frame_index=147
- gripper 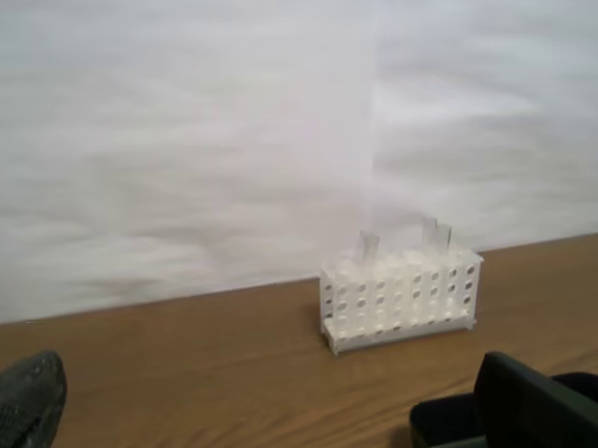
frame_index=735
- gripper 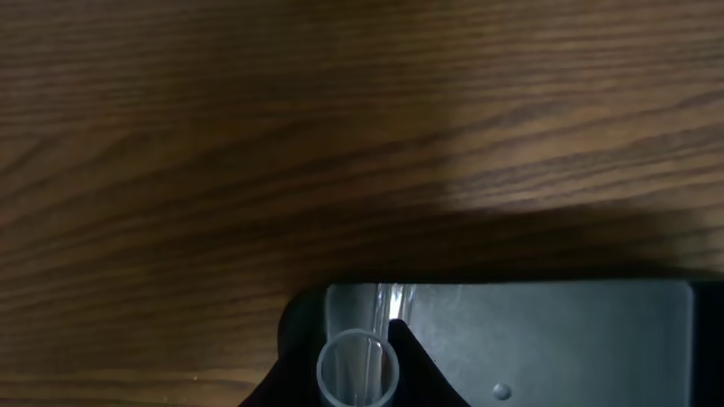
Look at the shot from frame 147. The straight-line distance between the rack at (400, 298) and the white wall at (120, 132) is 40 centimeters.
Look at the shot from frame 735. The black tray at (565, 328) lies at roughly 17 centimeters from the camera.
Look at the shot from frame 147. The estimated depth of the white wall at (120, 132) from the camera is 52 centimeters.
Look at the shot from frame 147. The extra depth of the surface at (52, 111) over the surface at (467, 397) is 14 centimeters.
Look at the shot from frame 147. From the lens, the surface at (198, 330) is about 54 centimeters away.
